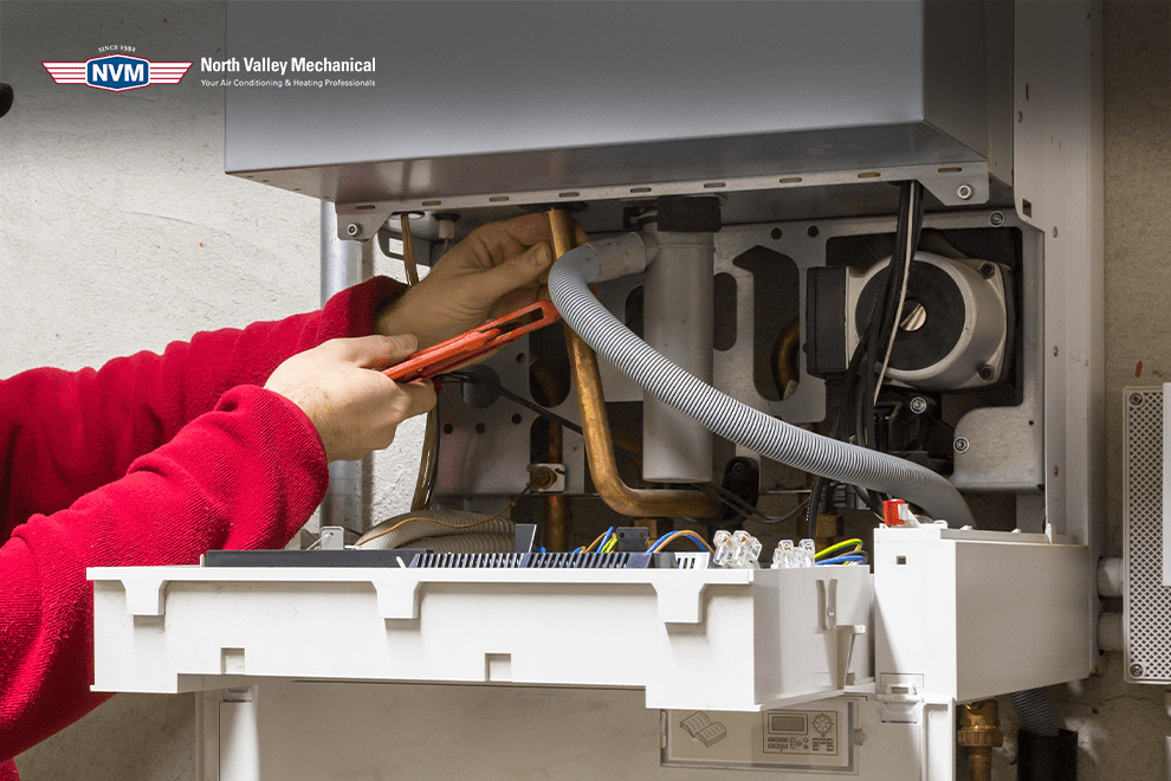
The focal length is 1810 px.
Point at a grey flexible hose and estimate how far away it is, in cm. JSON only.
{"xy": [733, 411], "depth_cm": 97.1}
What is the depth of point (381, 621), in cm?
85.8
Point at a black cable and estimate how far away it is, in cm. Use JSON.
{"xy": [873, 352], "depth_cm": 104.2}
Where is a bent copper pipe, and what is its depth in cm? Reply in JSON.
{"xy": [601, 423], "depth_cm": 110.5}
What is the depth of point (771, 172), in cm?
102.7
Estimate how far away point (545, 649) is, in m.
0.83
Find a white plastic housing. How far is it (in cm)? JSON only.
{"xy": [486, 632], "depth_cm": 84.3}
